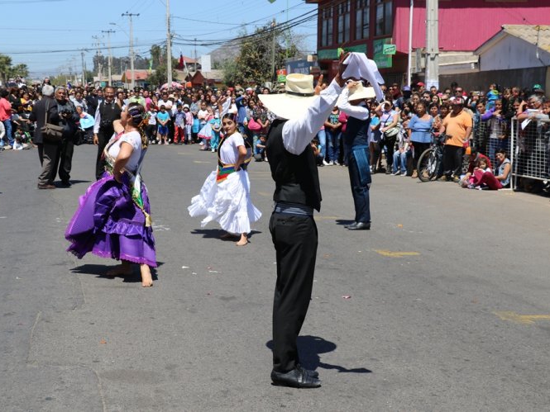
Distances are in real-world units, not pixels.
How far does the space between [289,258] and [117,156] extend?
3.19 meters

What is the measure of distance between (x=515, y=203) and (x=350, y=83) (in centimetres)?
554

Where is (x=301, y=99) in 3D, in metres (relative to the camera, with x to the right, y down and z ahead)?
(0.17, -0.69, 5.07)

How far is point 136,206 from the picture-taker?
7655 millimetres

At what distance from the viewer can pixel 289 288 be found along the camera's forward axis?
499 cm

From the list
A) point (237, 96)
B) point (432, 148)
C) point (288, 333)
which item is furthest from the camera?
point (237, 96)

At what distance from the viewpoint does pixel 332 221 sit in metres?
11.8

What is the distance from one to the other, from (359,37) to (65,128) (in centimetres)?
3182

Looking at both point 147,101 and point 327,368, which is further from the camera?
point 147,101

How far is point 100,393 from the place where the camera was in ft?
15.6

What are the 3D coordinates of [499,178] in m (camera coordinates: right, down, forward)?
(4.53, -0.55, 15.82)

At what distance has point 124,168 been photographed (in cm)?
760

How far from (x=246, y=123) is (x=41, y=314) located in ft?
58.8

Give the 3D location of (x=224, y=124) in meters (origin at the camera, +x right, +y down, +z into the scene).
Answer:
(-0.66, -1.06, 10.15)

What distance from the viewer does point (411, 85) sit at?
3183cm

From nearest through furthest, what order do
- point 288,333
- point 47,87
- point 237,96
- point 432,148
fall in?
1. point 288,333
2. point 47,87
3. point 432,148
4. point 237,96

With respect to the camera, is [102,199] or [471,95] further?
[471,95]

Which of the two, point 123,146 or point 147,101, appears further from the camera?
point 147,101

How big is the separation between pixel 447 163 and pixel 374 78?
10569 millimetres

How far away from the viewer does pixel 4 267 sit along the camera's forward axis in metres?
8.26

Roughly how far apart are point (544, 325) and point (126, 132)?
13.9 feet

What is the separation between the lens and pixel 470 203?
46.0 feet

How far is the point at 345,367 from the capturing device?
17.5ft
